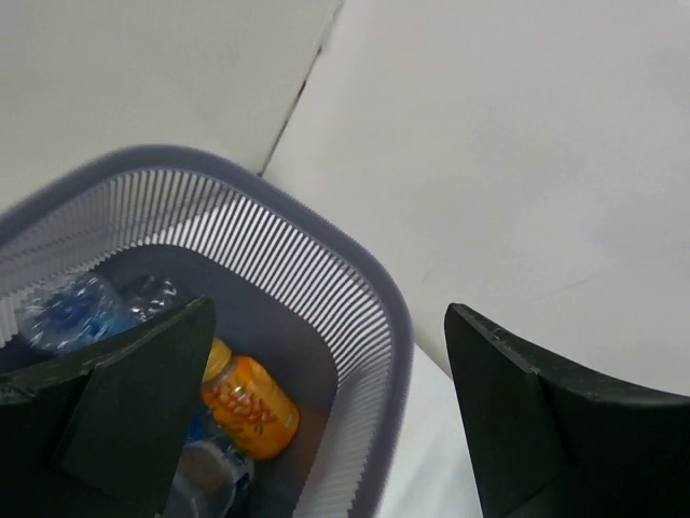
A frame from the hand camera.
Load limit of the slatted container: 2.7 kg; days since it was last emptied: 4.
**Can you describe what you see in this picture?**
Between two dark gripper fingers, I see a grey slatted basket holding an orange bottle and some clear plastic items, with plain pale surfaces around it.

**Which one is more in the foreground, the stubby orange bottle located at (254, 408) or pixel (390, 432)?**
pixel (390, 432)

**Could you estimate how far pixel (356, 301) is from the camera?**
35.1 cm

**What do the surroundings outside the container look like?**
They are plain, off-white surfaces with a dark gap or seam between two of them.

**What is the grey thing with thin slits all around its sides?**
It is a plastic basket.

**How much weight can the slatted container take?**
Its load limit is 2.7 kg.

